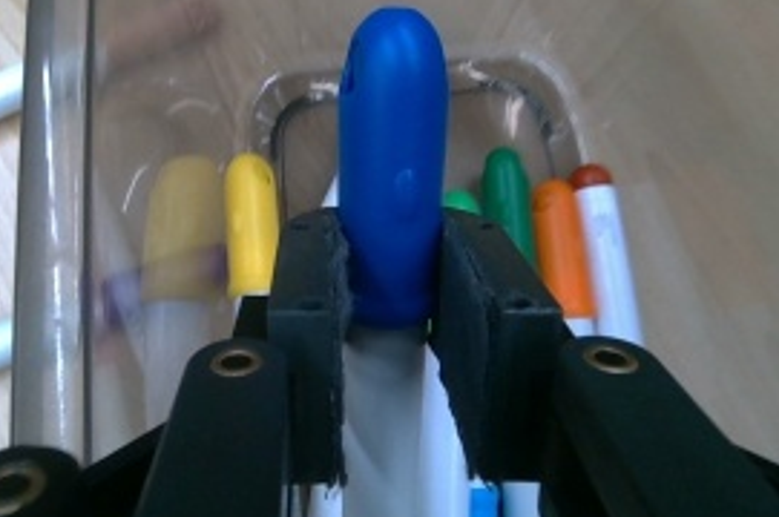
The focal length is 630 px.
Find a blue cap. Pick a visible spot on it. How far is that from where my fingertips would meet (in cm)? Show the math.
Where the fingertips would meet: pixel (384, 252), depth ≈ 11.2 cm
Blue cap: pixel (389, 176), depth ≈ 9.6 cm
Forward = object depth − fingertip depth = 9.6 − 11.2 = -1.6 cm
Right of the fingertips ≈ -0.1 cm
Down from the fingertips ≈ -1.3 cm
Total distance = √(forward² + right² + down²) = √((-1.6)² + (-0.1)² + (-1.3)²) = 2.1 cm
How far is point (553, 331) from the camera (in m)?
0.07
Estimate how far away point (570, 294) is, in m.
0.20
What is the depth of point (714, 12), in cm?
25.0
